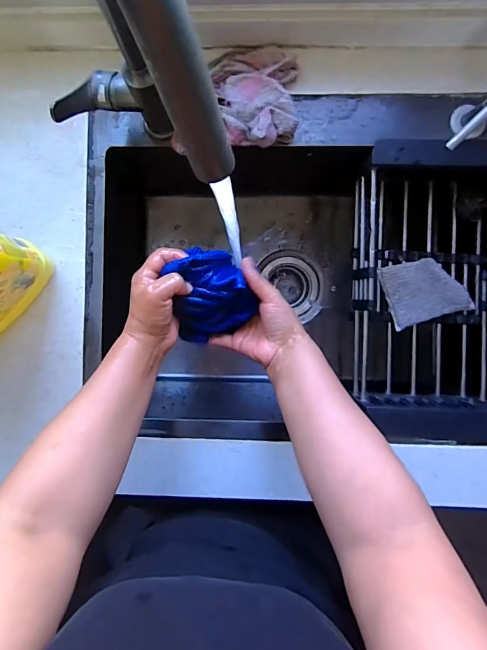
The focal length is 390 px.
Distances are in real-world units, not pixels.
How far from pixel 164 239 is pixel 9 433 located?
1.281 feet

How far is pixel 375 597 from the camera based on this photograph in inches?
12.75

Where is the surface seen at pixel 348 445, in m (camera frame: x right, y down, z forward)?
(0.094, 0.106, 0.382)

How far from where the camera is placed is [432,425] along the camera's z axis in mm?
564

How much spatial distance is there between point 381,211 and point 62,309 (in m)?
0.48

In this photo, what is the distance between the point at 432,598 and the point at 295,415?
170 mm

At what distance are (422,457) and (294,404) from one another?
0.23 m

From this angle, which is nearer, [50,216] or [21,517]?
[21,517]

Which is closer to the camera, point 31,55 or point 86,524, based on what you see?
point 86,524

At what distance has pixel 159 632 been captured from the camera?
238 millimetres

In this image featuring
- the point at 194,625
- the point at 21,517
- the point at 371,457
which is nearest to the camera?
the point at 194,625

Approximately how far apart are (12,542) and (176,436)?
243 millimetres

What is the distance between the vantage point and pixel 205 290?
436mm

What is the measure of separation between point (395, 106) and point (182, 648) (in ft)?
1.97

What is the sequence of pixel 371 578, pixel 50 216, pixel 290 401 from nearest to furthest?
1. pixel 371 578
2. pixel 290 401
3. pixel 50 216

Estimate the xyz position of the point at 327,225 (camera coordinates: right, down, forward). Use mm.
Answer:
(168, -205, 800)

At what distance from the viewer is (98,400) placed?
368 millimetres

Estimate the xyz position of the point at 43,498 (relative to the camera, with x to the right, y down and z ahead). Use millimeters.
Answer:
(-160, 136, 316)

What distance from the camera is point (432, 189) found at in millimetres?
585

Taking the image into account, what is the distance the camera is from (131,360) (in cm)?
39.8

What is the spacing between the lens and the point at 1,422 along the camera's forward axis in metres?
0.50

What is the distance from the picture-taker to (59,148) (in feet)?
1.58

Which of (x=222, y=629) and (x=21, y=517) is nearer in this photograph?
(x=222, y=629)
